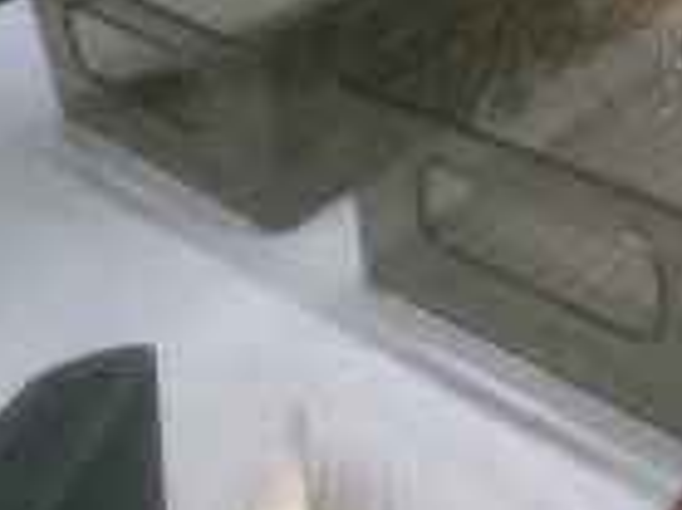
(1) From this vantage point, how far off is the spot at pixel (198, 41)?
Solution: 36.9 centimeters
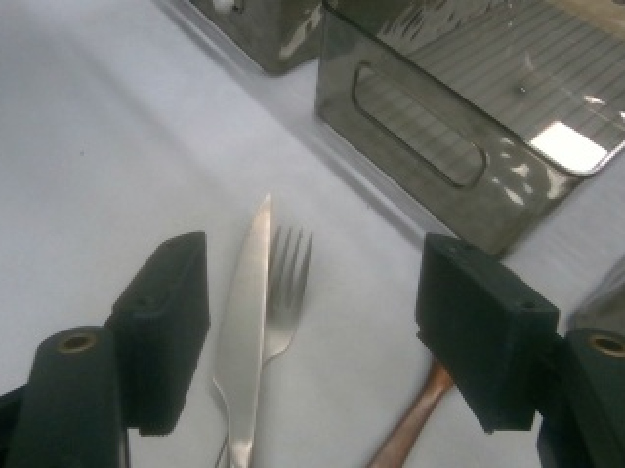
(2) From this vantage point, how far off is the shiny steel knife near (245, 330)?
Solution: 19.0 centimeters
